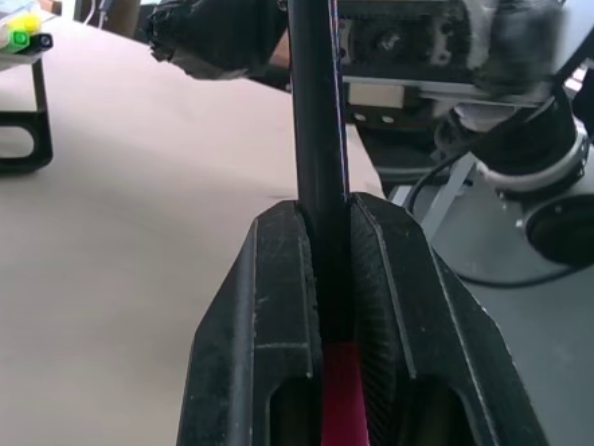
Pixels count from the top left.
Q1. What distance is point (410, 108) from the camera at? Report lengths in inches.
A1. roughly 6.8 in

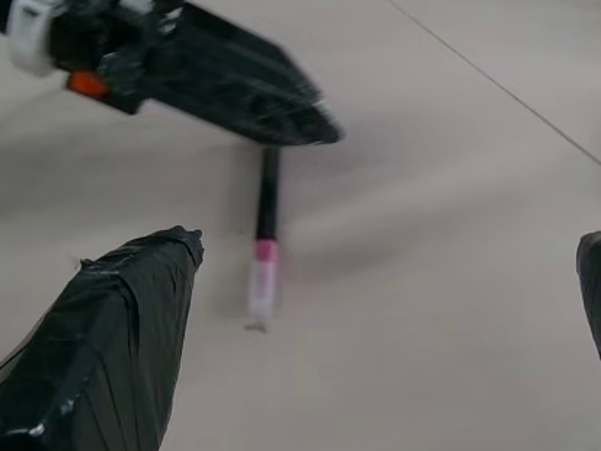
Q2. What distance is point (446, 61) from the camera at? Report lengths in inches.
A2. roughly 14.4 in

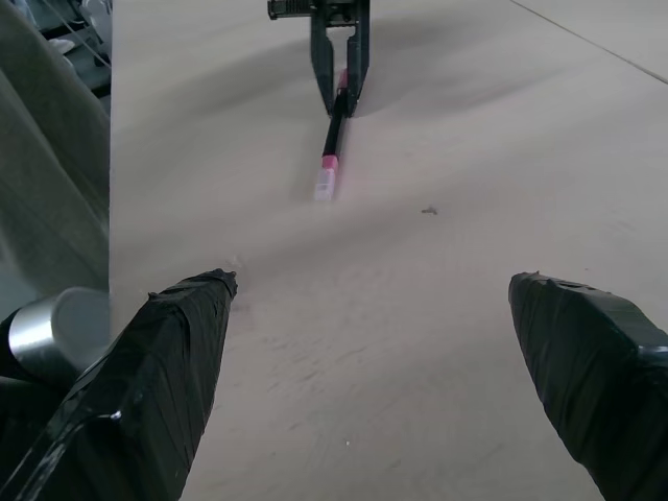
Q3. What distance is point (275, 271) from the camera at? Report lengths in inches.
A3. roughly 8.4 in

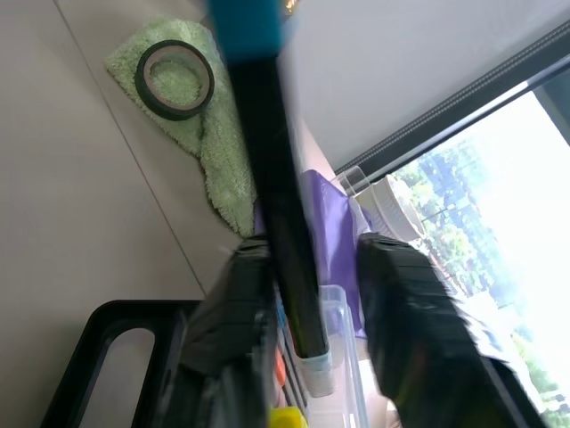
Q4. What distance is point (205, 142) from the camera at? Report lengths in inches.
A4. roughly 9.9 in

